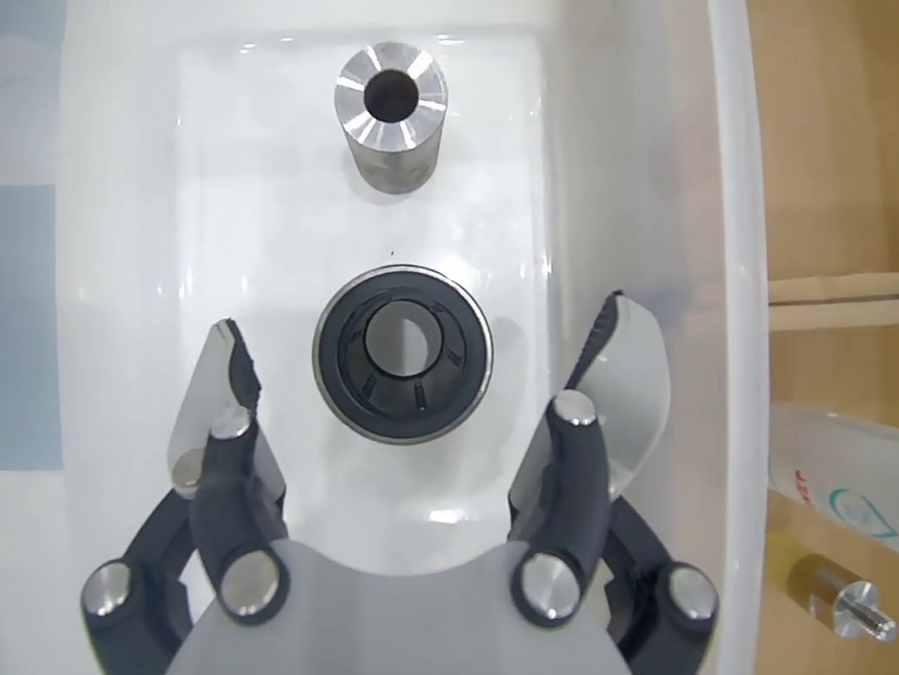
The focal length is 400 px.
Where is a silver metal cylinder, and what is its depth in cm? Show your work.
Pixel: (392, 119)
Edges: (338, 117), (444, 117)
Size in pixels = 444 - 338 = 106 px
Real size ≈ 3.5 cm
Depth = focal length * real size / size in pixels = 400 * 3.5 / 106 = 13.2 cm
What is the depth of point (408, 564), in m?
0.182
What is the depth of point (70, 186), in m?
0.179
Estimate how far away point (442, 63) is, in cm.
18.2
